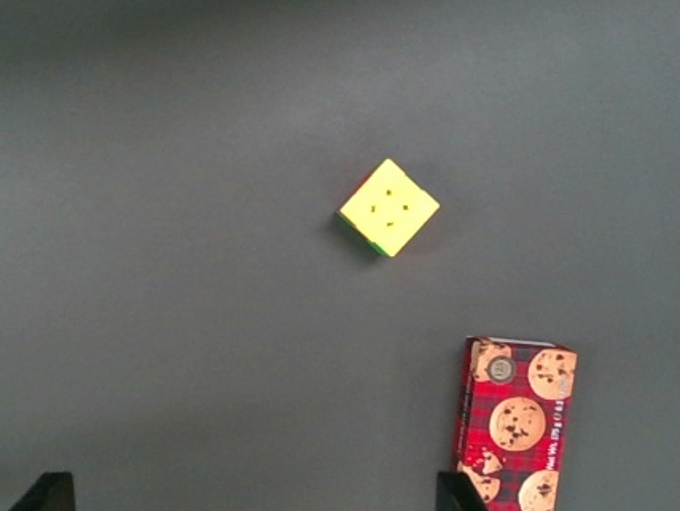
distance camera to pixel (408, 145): 21.4 inches
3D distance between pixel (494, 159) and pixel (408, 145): 3.0 inches
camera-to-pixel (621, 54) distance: 22.1 inches
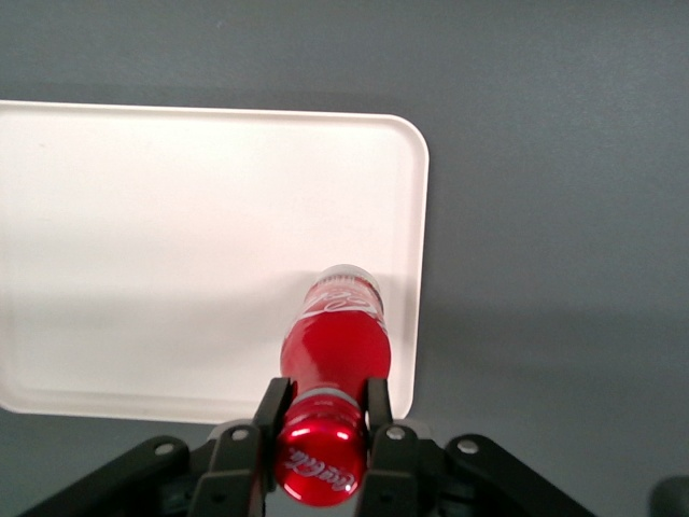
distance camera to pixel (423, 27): 12.8 inches
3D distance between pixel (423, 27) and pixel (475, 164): 4.6 inches
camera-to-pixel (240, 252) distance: 13.8 inches
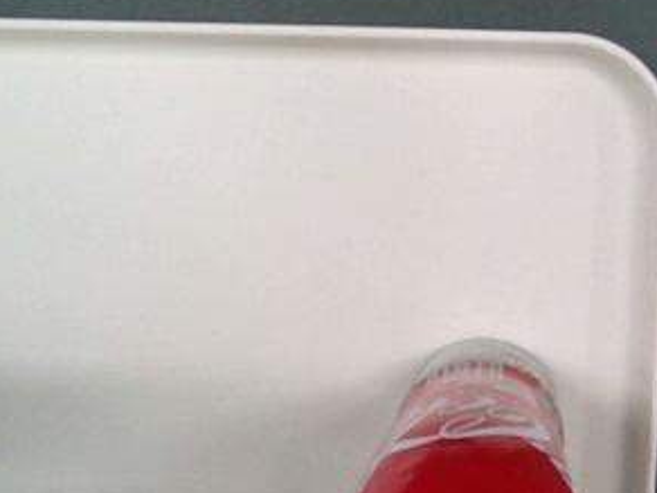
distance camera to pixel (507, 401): 8.6 inches
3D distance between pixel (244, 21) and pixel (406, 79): 2.2 inches
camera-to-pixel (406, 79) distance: 11.4 inches
